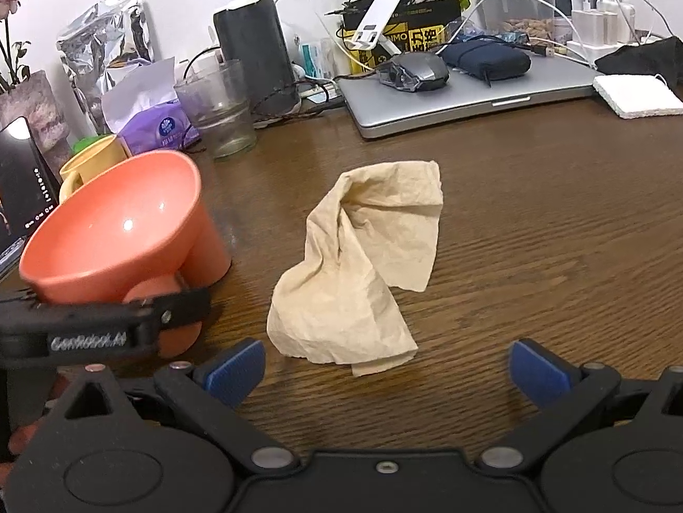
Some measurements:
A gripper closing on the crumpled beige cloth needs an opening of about 0.073 metres.
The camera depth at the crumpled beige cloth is 0.173 metres.
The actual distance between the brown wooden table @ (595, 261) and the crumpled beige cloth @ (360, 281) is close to 0.136 metres.
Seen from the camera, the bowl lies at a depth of 0.248 metres.
